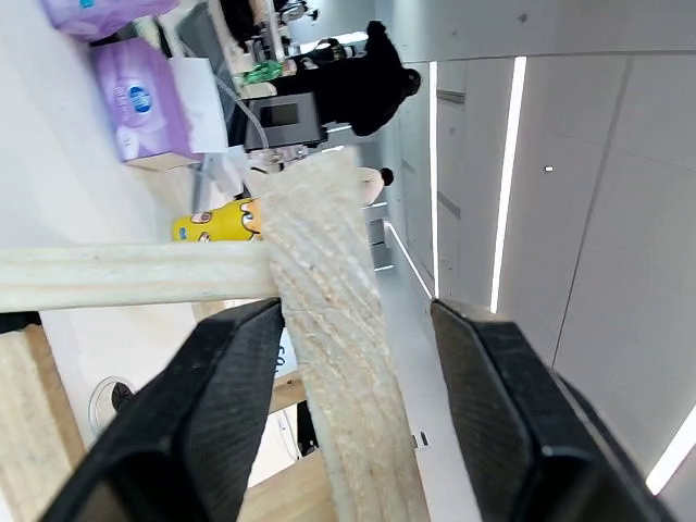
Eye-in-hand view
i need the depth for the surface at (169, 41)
57.9 centimeters
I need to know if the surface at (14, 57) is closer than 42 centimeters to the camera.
Yep
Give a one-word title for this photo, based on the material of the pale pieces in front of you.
Wood
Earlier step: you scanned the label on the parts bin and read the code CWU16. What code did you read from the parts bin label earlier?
CWU16
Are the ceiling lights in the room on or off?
Switched on
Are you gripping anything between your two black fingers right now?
No, nothing is clamped between the fingers.
